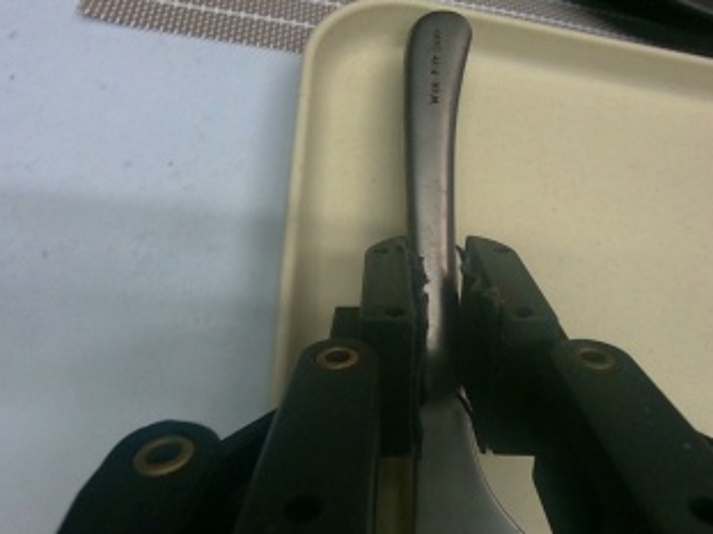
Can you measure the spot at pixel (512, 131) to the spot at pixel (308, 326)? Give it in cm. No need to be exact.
9

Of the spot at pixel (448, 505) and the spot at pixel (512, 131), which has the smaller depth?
spot at pixel (448, 505)

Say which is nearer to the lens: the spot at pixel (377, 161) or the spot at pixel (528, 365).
spot at pixel (528, 365)

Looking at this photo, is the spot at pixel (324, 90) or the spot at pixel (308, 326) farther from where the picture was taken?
spot at pixel (324, 90)

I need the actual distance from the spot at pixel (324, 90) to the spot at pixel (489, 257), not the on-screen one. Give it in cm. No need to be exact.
8

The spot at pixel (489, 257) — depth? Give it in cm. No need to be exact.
9

